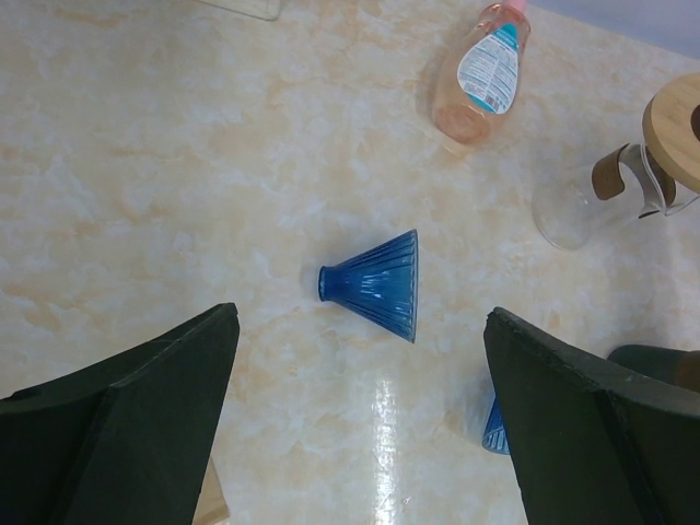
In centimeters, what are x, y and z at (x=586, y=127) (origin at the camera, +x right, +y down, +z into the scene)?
(29.4, -17.3, 53.9)

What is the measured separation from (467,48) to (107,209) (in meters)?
0.382

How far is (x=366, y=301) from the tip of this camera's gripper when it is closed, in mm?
199

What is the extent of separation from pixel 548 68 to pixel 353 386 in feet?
1.546

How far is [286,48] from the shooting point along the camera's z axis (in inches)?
17.04

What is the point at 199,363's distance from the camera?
11.6 cm

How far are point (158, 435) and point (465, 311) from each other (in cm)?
35.9

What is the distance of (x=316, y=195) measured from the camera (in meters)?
0.402

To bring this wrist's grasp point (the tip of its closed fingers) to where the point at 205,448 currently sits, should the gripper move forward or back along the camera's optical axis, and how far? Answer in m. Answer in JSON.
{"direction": "back", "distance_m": 0.028}

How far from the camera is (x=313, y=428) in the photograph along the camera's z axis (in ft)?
1.145

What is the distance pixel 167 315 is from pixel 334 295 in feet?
0.438

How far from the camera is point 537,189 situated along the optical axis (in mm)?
488

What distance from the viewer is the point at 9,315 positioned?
12.00 inches

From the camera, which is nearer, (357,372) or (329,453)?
(329,453)

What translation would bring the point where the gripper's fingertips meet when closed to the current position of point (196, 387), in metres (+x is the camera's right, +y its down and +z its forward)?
(-0.044, 0.014, -0.035)

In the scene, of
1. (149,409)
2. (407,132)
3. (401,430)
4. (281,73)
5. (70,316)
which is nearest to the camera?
(149,409)

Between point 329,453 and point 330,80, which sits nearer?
point 329,453

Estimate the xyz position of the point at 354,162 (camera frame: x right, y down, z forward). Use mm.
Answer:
(-1, -100, 424)

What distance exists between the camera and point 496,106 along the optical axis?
43.1 cm

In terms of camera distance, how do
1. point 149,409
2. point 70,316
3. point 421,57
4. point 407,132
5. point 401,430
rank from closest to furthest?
point 149,409, point 70,316, point 401,430, point 407,132, point 421,57

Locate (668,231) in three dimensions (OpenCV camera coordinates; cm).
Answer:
(39.9, -4.1, 53.8)

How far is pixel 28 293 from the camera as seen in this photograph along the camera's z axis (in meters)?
0.312

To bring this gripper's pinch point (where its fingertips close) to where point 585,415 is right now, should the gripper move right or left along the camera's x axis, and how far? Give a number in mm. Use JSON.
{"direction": "right", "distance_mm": 43}

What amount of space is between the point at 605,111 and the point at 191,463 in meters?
0.635

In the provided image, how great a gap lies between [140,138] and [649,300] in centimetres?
56.8

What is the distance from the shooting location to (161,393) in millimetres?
95

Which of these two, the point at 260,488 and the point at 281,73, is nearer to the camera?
the point at 260,488
